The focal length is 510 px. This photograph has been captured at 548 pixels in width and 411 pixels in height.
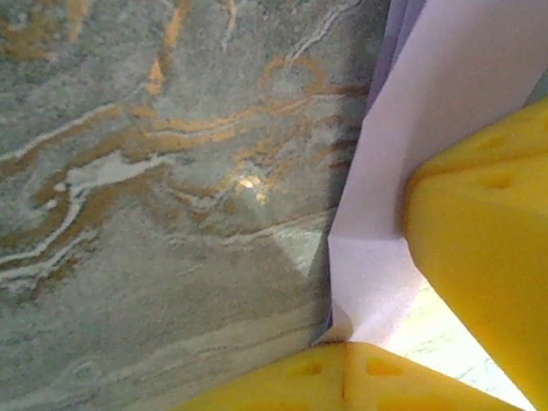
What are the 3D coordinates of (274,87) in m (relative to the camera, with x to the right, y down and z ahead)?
(0.000, -0.015, 0.065)

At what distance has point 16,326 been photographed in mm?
61

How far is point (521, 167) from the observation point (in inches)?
2.72

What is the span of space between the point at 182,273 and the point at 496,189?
1.74 inches

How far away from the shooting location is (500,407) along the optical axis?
64mm

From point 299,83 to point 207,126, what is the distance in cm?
1.4

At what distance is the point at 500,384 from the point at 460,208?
3.56 inches

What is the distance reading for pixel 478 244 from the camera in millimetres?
68

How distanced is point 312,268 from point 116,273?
3.0 centimetres

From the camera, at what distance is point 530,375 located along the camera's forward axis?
6.5 cm

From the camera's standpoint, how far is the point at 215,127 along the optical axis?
0.063 metres

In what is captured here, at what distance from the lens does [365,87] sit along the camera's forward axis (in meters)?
0.072

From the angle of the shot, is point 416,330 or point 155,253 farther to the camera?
point 416,330

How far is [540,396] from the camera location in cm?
6.5

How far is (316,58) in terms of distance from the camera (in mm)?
66

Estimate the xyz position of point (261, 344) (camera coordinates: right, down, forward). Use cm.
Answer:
(-0.2, 2.2, 8.2)

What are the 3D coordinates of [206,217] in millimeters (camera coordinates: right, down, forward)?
(-9, 2, 68)

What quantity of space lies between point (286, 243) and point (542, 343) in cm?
3.7

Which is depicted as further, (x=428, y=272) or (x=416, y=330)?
(x=416, y=330)

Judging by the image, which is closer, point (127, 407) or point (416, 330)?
point (127, 407)
